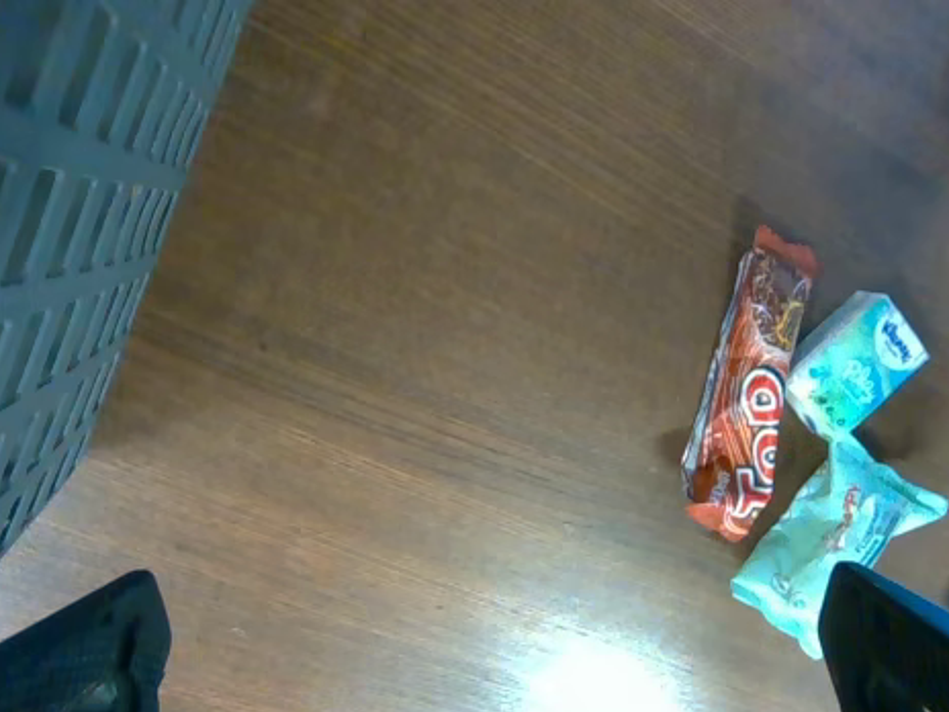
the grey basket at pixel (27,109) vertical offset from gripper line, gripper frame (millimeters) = 62 up
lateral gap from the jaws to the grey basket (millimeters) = 88 to the left
